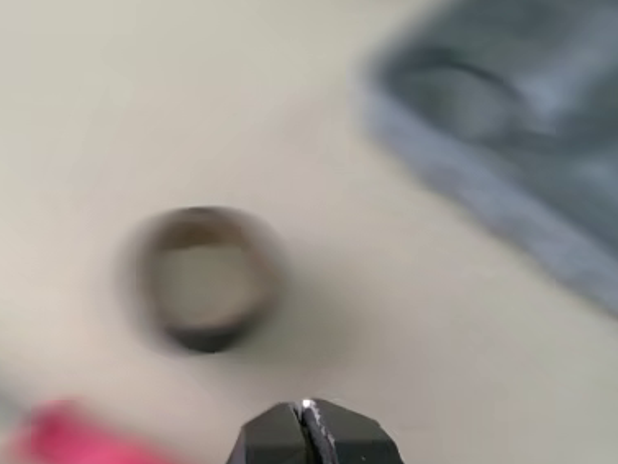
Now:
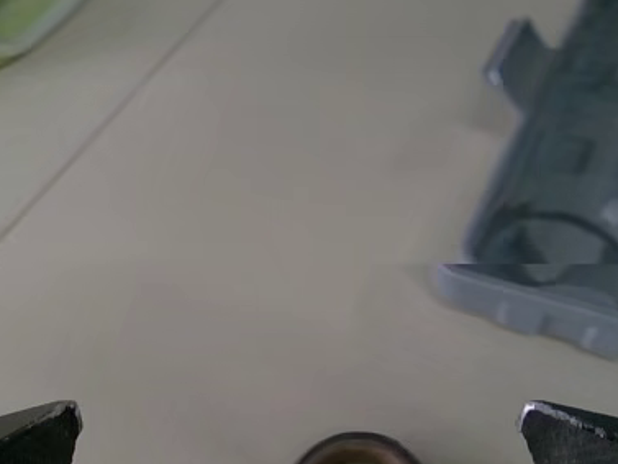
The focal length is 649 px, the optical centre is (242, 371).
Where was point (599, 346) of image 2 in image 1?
[487, 215]
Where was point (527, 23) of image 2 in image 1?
out of view
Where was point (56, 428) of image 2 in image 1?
on the gripper
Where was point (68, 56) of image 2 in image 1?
out of view
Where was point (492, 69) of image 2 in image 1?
out of view
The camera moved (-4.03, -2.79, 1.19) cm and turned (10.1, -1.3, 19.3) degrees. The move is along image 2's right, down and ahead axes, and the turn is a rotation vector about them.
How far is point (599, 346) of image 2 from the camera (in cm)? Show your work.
Match in image 1: (487, 215)
Lens distortion: small
With the camera's turn undone = (487, 215) rotated by (-10.1, 1.3, -19.3) degrees = (450, 258)
Shift in x = 450 - 599 = -149 px
Pixels from centre = 450 - 242 = 208 px
Depth = (focal length · move right - pixels from centre · move ahead) / shift = (649 · (-4.03) - 208 · 1.19) / (-149) = (-2615.47 - 247.52) / (-149) = -2862.99 / (-149) = 19.2 cm
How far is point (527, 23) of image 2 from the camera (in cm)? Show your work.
Match in image 1: out of view, so can't triangulate
Depth ≈ 25.3 cm
